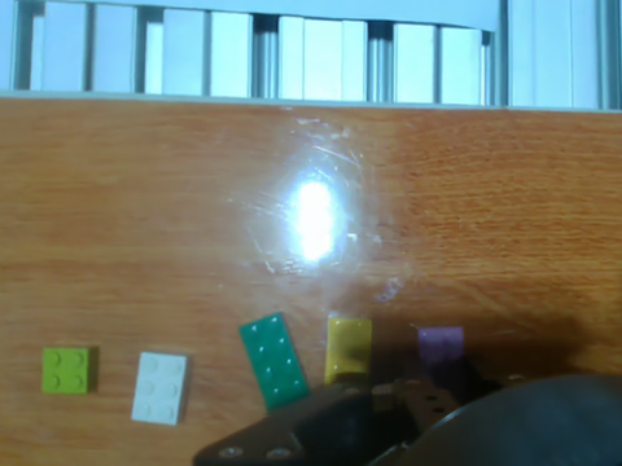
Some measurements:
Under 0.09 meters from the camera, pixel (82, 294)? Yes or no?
no
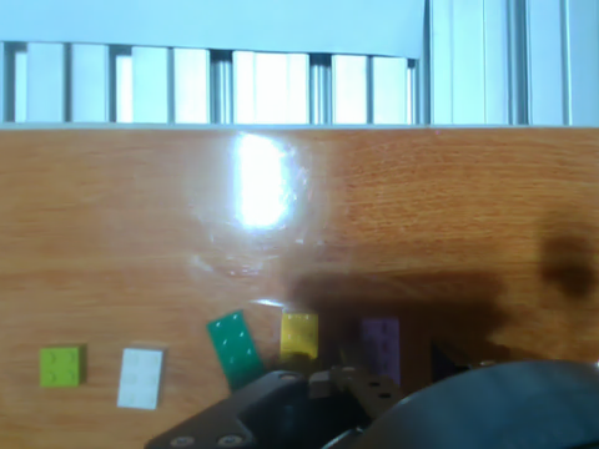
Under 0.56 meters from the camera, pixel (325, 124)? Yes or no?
yes
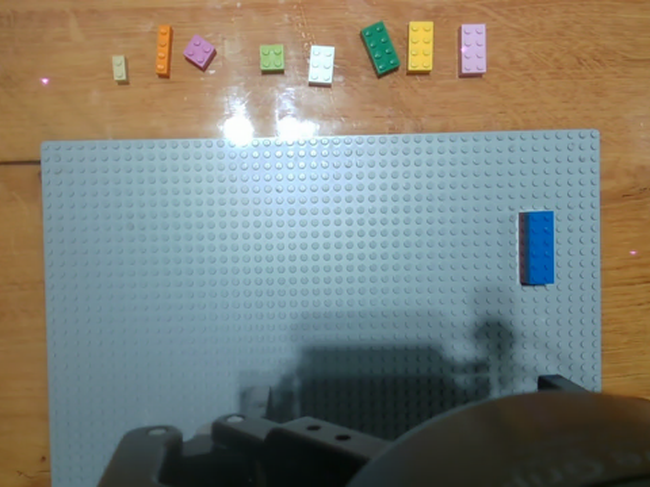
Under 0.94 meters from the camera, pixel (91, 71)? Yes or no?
yes
